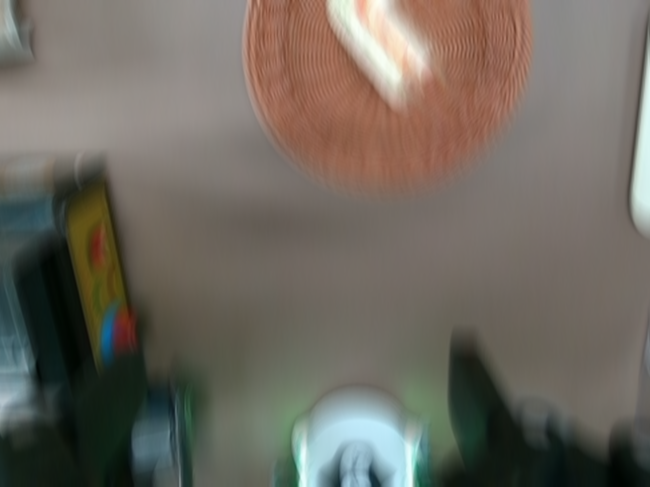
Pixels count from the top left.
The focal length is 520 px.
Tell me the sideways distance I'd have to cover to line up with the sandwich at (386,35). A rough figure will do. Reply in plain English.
I'd say 2 in right.
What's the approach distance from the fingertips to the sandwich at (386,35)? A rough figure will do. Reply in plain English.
Roughly 14 in.
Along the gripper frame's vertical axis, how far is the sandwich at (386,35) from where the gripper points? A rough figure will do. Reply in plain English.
You need 5 in up.
